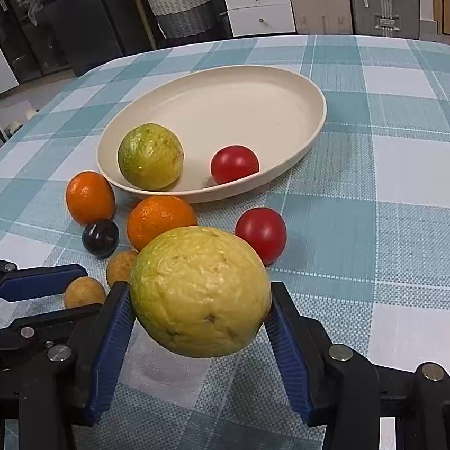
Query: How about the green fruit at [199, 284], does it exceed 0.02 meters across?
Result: yes
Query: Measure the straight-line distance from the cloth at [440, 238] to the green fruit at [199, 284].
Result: 0.156 meters
